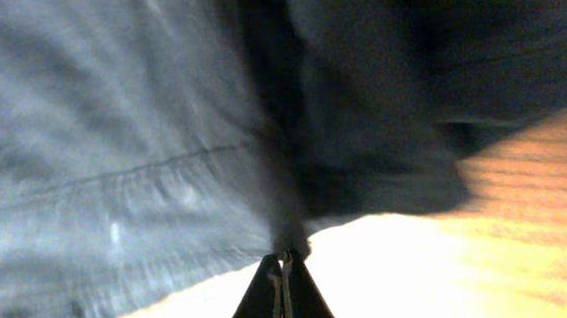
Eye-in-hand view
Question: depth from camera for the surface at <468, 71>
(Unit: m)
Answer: Approximately 0.091 m

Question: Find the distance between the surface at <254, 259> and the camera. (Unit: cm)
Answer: Approximately 13.9 cm

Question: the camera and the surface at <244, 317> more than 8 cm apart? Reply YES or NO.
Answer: NO

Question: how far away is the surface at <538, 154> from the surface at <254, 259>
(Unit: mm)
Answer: Approximately 104 mm

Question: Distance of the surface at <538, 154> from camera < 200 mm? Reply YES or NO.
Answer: YES

